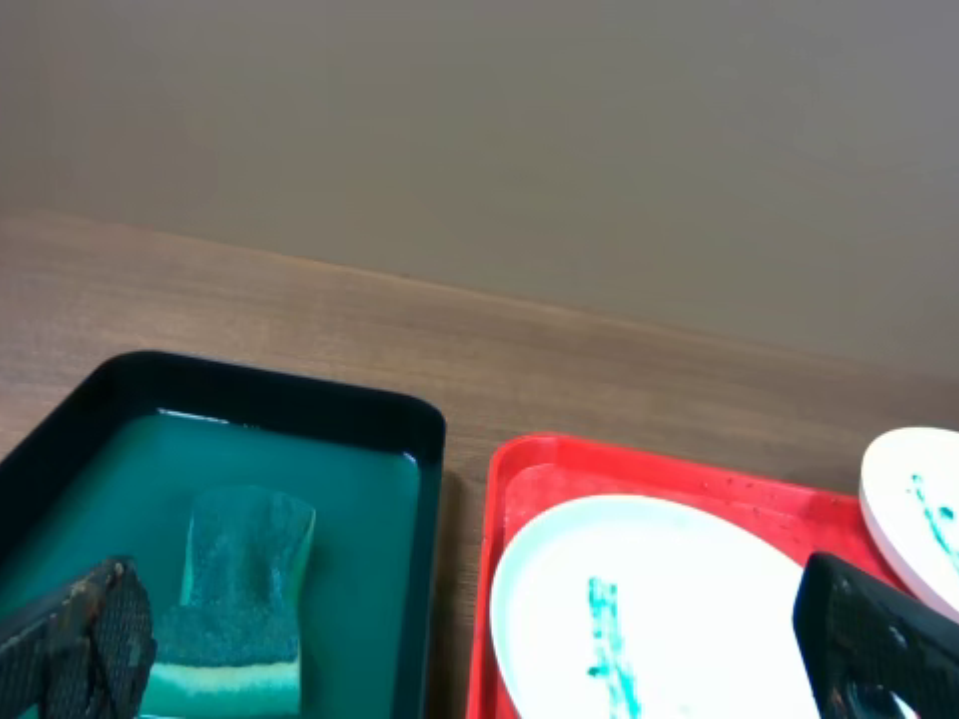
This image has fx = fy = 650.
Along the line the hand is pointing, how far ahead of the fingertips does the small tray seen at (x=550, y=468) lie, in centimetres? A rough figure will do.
~26 centimetres
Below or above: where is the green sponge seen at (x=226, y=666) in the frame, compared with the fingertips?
below
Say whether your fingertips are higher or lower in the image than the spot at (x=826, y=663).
higher
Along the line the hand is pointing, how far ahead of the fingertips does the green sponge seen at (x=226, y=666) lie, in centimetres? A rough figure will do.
~9 centimetres
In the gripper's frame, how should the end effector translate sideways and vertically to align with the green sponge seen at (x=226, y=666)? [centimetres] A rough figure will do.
left 9 centimetres, down 12 centimetres
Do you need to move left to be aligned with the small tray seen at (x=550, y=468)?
no
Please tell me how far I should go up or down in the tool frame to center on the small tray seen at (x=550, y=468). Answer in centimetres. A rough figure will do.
down 16 centimetres
